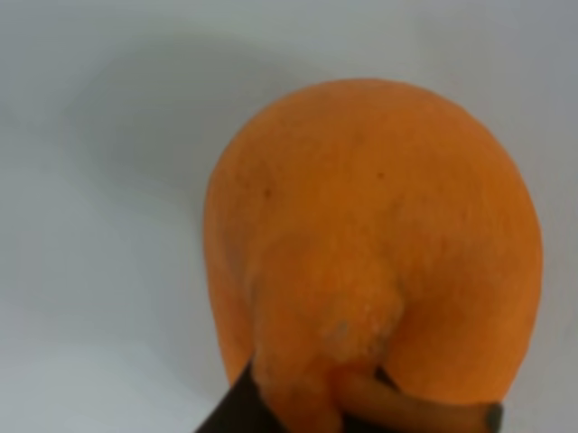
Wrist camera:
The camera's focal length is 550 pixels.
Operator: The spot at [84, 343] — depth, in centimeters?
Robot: 15.1 centimeters
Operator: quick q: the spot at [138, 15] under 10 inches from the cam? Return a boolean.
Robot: True
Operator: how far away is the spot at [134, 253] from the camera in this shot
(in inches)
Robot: 5.9 inches
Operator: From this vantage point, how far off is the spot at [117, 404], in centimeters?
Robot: 15.1 centimeters
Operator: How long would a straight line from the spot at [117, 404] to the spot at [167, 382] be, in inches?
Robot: 0.6 inches
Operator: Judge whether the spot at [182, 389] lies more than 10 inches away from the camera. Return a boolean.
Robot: False
